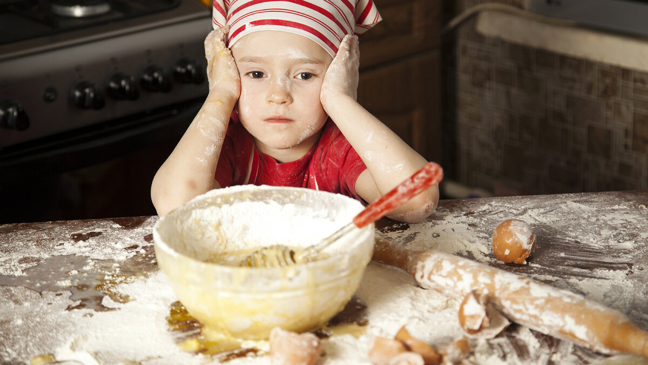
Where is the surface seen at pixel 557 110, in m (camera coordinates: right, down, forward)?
(0.90, -0.28, 2.42)

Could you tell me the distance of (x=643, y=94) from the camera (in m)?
2.13

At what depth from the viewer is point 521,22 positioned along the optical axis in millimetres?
2406

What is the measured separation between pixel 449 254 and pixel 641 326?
0.24m

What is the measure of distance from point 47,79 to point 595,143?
187 cm

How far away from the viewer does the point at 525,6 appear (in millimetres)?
2430

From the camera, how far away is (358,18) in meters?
1.28

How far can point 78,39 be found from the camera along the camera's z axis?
168cm

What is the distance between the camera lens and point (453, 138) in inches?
114

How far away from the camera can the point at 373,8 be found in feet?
4.14

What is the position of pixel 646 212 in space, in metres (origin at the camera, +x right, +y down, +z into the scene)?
(0.54, 0.05, 1.05)

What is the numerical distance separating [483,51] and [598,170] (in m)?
0.68

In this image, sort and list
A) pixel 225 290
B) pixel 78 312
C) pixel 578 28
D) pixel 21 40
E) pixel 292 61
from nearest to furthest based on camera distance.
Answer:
pixel 225 290
pixel 78 312
pixel 292 61
pixel 21 40
pixel 578 28

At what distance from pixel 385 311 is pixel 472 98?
2.12 meters

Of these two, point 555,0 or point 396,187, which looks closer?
point 396,187

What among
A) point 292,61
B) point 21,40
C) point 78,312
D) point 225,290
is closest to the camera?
point 225,290

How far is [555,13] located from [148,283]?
2003mm

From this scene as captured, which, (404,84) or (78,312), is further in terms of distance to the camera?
(404,84)

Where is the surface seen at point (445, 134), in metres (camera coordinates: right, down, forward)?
(0.57, -0.22, 2.92)

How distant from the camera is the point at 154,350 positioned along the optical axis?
695 millimetres

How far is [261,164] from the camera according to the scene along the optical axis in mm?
1281

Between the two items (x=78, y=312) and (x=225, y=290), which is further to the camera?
(x=78, y=312)

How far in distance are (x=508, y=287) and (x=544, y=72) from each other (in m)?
1.88
